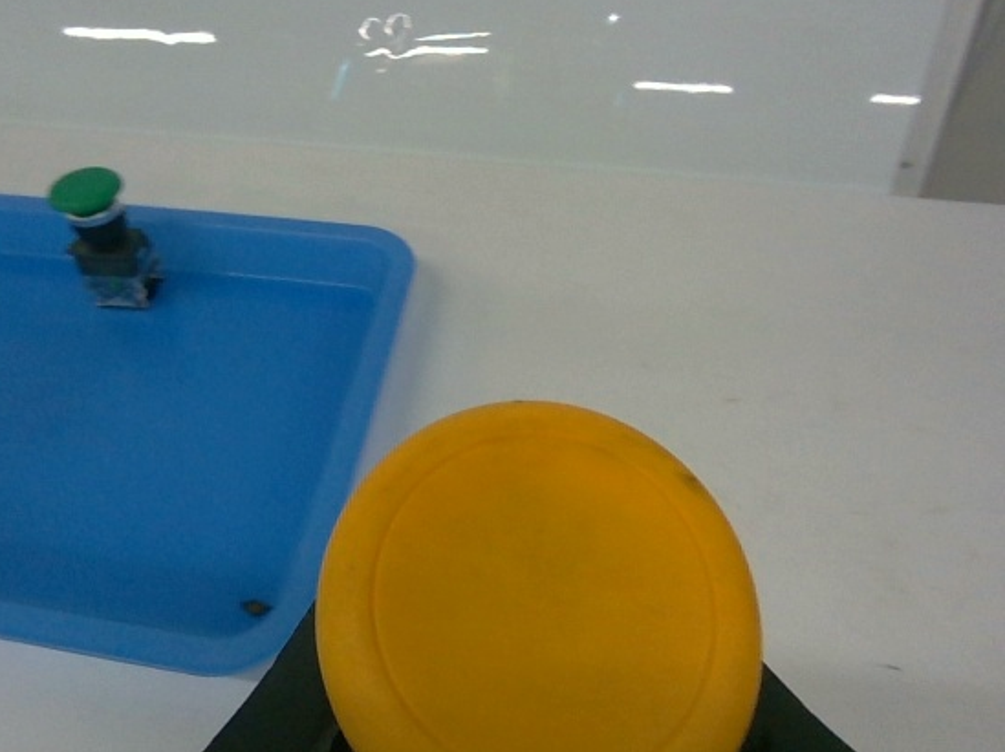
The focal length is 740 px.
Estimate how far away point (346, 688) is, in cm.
6.1
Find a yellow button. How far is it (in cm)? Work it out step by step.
Location: (539, 593)
Opposite edges: (317, 598), (756, 598)
Span in the image = 756 − 317 = 439 px
Real span ≈ 3.9 cm
Distance = focal length × real span ÷ span in the image = 740 × 3.9 ÷ 439 = 6.6 cm
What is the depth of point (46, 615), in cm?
27.8
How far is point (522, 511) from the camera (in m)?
0.067
